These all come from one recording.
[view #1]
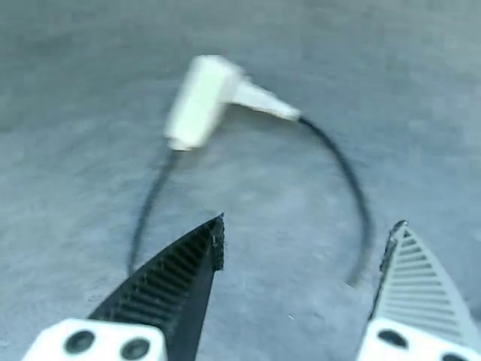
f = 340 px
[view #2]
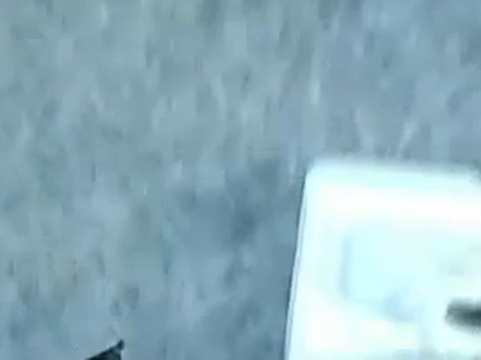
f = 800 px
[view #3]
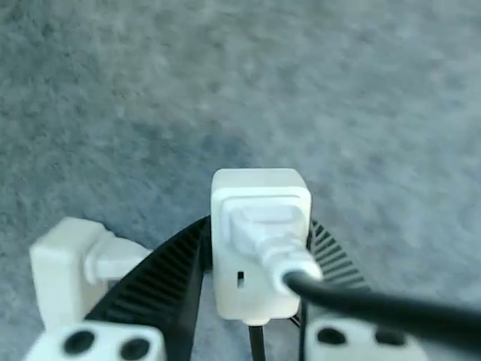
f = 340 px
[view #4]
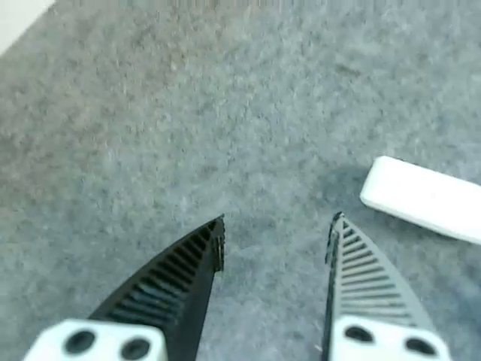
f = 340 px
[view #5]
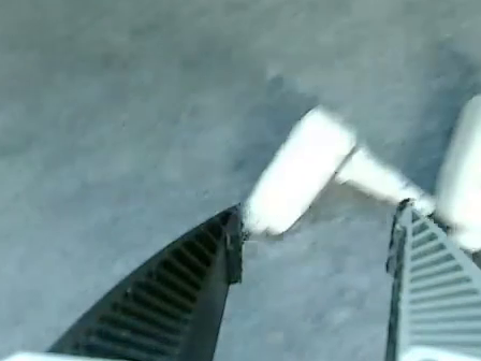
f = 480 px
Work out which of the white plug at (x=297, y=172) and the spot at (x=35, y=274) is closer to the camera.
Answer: white plug at (x=297, y=172)
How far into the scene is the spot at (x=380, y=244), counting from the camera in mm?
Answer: 208
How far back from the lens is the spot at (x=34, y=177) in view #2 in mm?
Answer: 142
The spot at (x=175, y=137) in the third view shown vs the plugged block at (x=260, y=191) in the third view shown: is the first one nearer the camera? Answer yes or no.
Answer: No
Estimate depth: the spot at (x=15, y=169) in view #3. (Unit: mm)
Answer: 171
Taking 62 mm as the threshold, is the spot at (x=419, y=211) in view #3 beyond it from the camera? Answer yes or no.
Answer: Yes
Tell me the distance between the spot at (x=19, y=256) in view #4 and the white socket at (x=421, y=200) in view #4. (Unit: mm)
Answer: 225
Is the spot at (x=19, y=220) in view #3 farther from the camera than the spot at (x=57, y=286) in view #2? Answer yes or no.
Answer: Yes
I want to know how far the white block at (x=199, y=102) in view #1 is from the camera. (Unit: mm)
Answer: 183
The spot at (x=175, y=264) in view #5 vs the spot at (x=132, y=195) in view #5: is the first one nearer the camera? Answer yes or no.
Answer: Yes
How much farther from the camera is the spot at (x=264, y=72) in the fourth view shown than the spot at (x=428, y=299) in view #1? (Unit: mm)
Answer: 105
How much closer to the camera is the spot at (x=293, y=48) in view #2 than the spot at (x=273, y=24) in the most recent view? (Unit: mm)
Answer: 76
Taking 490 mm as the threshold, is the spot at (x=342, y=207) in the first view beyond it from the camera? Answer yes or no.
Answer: No
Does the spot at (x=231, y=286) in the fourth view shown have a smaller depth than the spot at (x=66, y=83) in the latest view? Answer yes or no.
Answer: Yes
